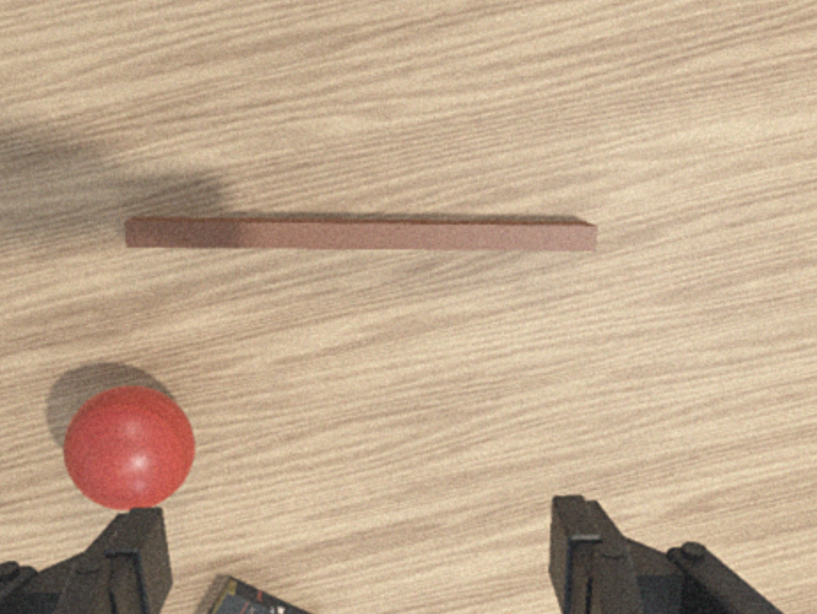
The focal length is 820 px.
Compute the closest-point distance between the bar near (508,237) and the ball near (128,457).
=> Around 6 centimeters.
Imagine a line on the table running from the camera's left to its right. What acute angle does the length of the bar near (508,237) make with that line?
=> Around 1°.
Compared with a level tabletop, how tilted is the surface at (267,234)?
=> Around 0°.
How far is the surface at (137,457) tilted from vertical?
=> Around 67°.
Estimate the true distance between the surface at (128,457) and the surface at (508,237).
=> Around 19 centimeters.
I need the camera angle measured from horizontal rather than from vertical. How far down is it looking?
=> Around 76°.
